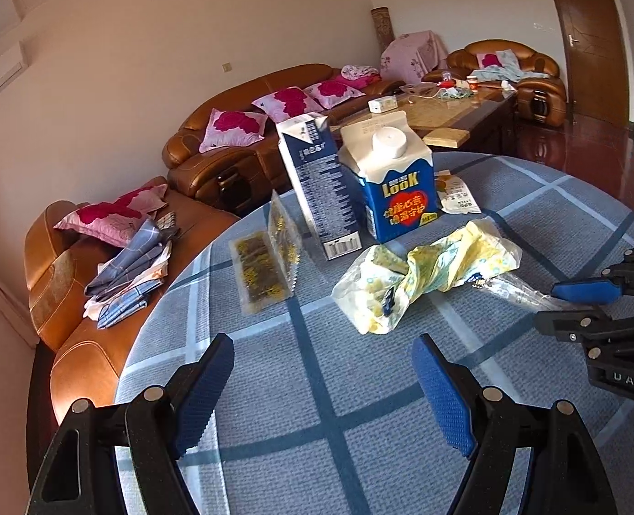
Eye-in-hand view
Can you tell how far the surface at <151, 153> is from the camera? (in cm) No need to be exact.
About 203 centimetres
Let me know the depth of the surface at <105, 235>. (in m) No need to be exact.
About 1.05 metres
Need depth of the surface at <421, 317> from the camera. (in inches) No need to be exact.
About 7 inches
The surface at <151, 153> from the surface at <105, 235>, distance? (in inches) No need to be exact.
About 53 inches
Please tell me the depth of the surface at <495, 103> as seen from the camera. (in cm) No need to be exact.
About 114 centimetres
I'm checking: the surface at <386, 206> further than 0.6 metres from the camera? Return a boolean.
False
